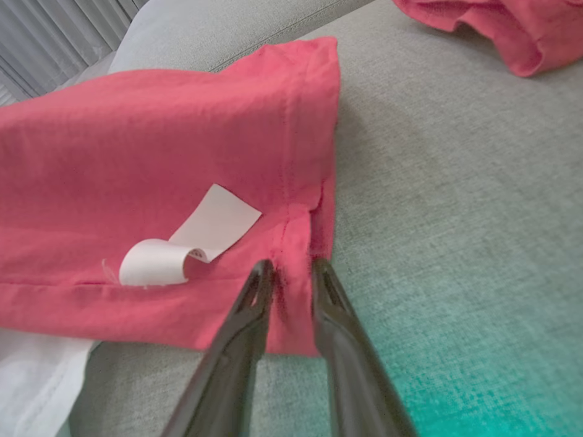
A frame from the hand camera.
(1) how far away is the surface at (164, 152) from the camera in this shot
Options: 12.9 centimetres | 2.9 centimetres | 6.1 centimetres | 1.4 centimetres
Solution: 12.9 centimetres
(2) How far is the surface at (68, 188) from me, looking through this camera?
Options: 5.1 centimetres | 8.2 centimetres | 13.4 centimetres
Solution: 13.4 centimetres
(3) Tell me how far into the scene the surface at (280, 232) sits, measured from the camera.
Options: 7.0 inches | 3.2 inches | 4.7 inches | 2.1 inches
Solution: 4.7 inches
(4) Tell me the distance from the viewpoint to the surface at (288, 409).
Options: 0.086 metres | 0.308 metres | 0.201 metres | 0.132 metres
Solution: 0.086 metres
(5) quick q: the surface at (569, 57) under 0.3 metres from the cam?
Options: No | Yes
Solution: Yes
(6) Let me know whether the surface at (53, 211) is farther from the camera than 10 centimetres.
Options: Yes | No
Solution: Yes
